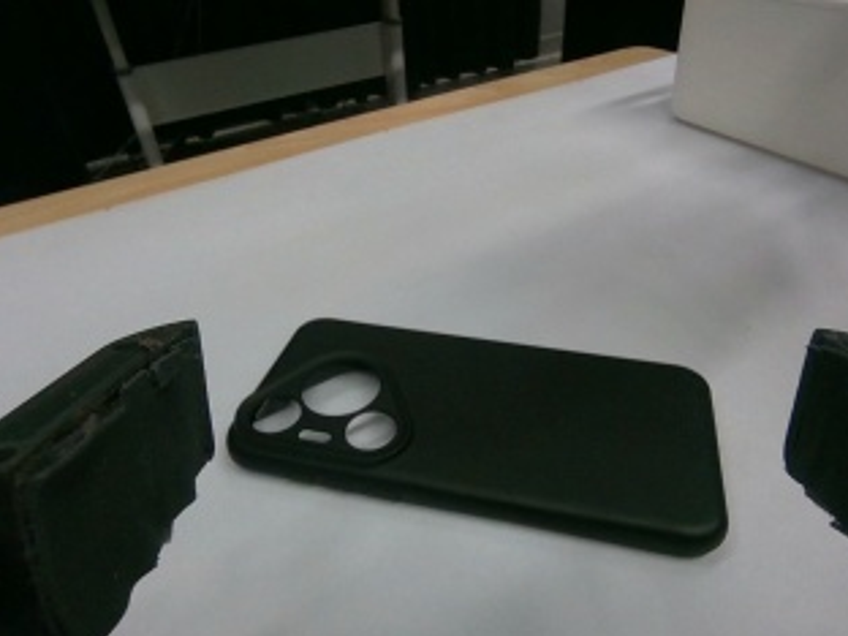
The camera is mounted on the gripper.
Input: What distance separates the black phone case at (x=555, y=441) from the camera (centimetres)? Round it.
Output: Roughly 20 cm from the viewpoint.
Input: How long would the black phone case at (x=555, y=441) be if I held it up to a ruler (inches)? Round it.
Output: My estimate is 6 in.
